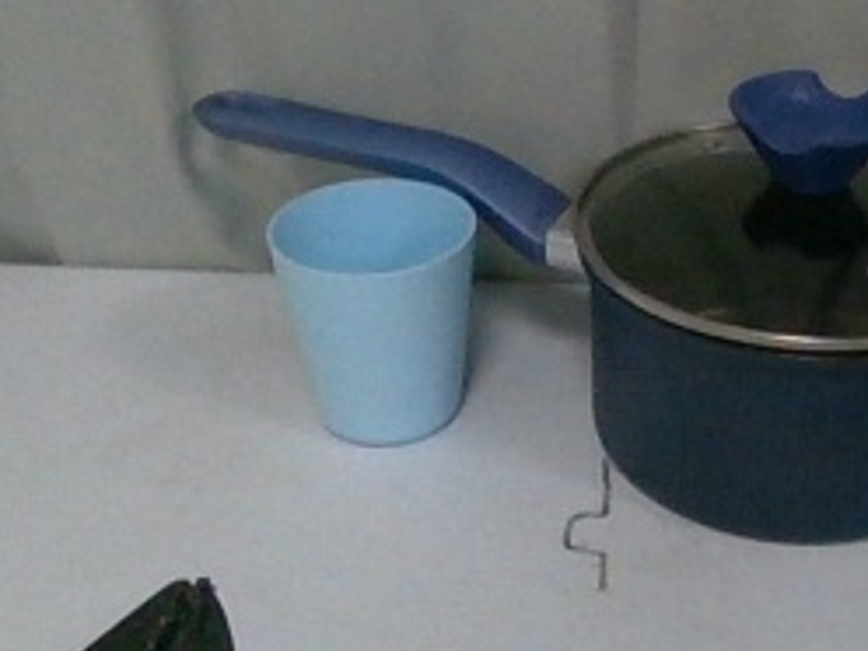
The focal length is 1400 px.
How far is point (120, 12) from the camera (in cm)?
55.3
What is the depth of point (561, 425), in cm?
56.3
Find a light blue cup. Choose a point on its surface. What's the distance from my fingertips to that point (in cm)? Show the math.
Where the fingertips would meet: pixel (765, 595), depth ≈ 10.2 cm
Light blue cup: pixel (376, 313), depth ≈ 50.3 cm
Ahead = object depth − fingertip depth = 50.3 − 10.2 = 40.1 cm
Right of the fingertips ≈ -10.5 cm
Down from the fingertips ≈ -1.7 cm
Distance = √(ahead² + right² + down²) = √(40.1² + (-10.5)² + (-1.7)²) = 41.5 cm
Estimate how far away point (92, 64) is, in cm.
56.8
